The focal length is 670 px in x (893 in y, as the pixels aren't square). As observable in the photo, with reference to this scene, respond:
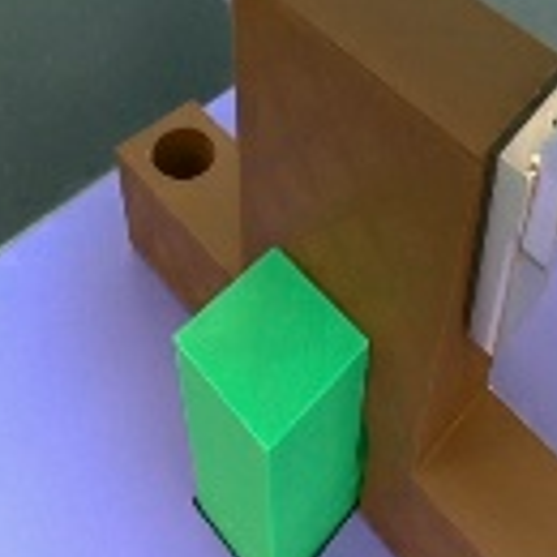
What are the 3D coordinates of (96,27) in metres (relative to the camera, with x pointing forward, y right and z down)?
(0.315, -0.081, -0.084)

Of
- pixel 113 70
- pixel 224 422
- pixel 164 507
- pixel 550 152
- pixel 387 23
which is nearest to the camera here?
pixel 550 152

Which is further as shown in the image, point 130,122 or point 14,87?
point 130,122

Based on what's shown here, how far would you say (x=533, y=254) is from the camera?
108 millimetres

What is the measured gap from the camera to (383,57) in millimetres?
114

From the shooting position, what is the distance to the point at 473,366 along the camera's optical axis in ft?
0.487

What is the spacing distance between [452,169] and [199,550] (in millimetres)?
109

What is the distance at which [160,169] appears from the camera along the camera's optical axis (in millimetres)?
219

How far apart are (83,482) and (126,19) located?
0.190 meters

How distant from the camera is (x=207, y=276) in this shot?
7.68 inches

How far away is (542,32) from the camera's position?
342 millimetres

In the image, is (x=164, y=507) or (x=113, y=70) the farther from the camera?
(x=113, y=70)

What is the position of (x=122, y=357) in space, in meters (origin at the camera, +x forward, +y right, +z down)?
(0.210, -0.047, 0.019)

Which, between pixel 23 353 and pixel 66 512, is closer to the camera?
pixel 66 512

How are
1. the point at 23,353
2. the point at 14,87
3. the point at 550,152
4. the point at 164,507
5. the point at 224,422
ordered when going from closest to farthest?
1. the point at 550,152
2. the point at 224,422
3. the point at 164,507
4. the point at 23,353
5. the point at 14,87

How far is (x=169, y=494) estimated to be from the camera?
18.5cm

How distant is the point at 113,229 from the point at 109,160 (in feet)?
0.343

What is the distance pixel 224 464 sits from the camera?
0.151m

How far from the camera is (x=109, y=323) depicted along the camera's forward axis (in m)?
0.217

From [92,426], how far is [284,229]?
0.267 ft

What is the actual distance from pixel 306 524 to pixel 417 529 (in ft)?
0.089

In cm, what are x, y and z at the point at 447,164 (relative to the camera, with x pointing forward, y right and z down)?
(10.6, 2.7, -1.4)

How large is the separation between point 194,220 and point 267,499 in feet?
0.248
